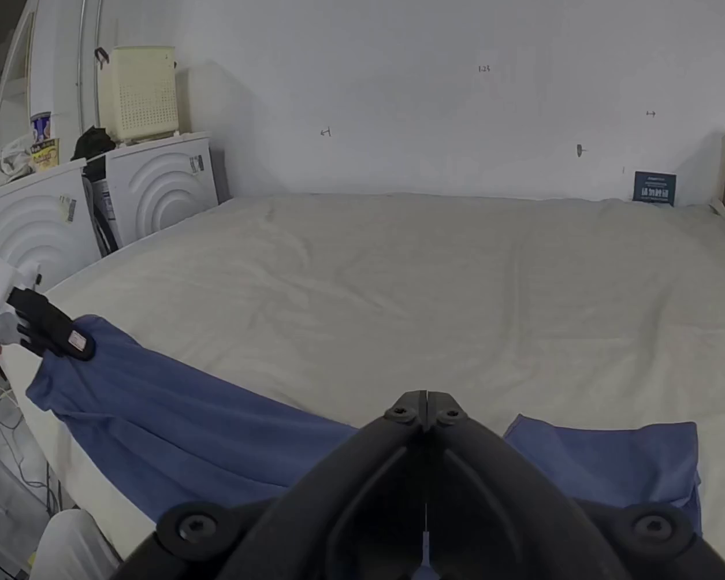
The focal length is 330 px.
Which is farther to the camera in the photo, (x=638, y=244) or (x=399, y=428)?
(x=638, y=244)

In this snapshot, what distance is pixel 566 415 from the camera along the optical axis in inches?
10.33

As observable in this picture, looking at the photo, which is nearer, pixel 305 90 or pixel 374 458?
pixel 374 458

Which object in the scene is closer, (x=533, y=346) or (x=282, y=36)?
(x=533, y=346)

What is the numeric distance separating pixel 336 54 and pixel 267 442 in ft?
4.30

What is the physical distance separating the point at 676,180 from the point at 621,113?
33.0cm

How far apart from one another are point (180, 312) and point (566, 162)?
1179 millimetres

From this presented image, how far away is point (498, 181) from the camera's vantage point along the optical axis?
3.428ft

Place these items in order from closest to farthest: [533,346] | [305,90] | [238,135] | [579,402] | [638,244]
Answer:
[579,402] → [533,346] → [638,244] → [305,90] → [238,135]

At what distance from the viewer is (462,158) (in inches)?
41.83

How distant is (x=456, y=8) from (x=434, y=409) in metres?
1.26

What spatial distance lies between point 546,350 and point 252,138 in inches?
59.75

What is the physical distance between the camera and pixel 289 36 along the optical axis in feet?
3.61

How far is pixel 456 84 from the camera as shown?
0.95 meters

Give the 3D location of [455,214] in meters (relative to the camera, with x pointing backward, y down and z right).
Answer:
(-0.843, -0.204, 0.249)

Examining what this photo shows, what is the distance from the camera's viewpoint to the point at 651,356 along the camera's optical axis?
27.9 cm

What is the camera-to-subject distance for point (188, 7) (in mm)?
1214

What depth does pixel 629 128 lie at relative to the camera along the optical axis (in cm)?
75.3

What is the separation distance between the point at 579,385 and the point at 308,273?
46.9 centimetres

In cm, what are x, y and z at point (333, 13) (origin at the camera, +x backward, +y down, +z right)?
(-98.7, -106.6, -17.1)

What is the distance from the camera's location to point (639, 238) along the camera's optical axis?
55.3cm

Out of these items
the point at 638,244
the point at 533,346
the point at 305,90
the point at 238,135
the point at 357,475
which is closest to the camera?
the point at 357,475

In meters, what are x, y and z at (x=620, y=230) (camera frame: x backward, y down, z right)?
(-0.609, -0.129, 0.611)
